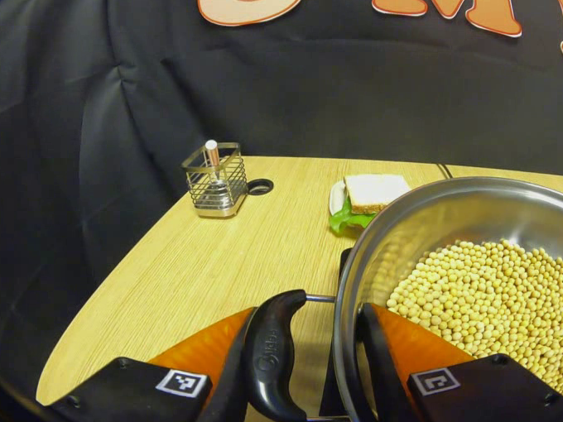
<question>How far is the steel pot at pixel (x=479, y=212) from me, looking through this camera? Reply in plain English.</question>
<answer>Looking through the camera, the steel pot at pixel (x=479, y=212) is about 17.9 cm away.</answer>
<question>Between the point at (x=488, y=321) and the point at (x=175, y=241), what's closest to the camera? Reply in plain English.</question>
<answer>Of the point at (x=488, y=321) and the point at (x=175, y=241), the one in front from the camera's view is the point at (x=488, y=321).</answer>
<question>Based on this photo, what's the distance between the sandwich at pixel (x=368, y=195) and the point at (x=175, y=241)? Reply in plain English.</question>
<answer>The point at (x=175, y=241) lies at a distance from the sandwich at pixel (x=368, y=195) of about 31.0 cm.</answer>
<question>between the sandwich at pixel (x=368, y=195) and the point at (x=324, y=175) which is further from camera
Reply in plain English.</question>
<answer>Of the sandwich at pixel (x=368, y=195) and the point at (x=324, y=175), the one sitting further away is the point at (x=324, y=175).</answer>
<question>Judging from the image, how far is the point at (x=228, y=121) from the steel pot at pixel (x=479, y=212)? Reply in plain English.</question>
<answer>The real-world distance between the point at (x=228, y=121) and the steel pot at pixel (x=479, y=212) is approximately 64.0 cm.</answer>
